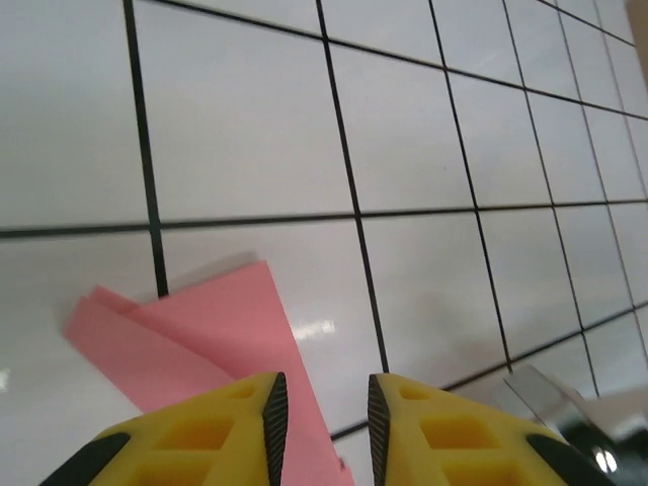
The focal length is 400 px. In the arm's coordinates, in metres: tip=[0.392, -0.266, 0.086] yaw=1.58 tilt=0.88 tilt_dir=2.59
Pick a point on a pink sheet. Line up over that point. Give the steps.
Pink sheet: pixel (228, 319)
Spot straight below the gripper: (219, 373)
Error right in the image ≈ 0.002 m
Error up in the image ≈ 0.021 m
Image right, in the arm's axes = (cos(yaw), sin(yaw)) = (cos(1.58), sin(1.58)) = (-0.009, 1.000)
Image up, in the arm's axes = (-sin(yaw), cos(yaw)) = (-1.000, -0.009)
Move = error right * image right + error up * image up = 0.002 * (-0.009, 1.000) + 0.021 * (-1.000, -0.009) = (-0.021, 0.002) m
Goal = tip + move = (0.392, -0.266) + (-0.021, 0.002) = (0.371, -0.264) m
Distance to move = sqrt((-0.021)^2 + 0.002^2) = 0.021 m
Lined up already (within 0.02 m)? 0.021 >= 0.02, so no
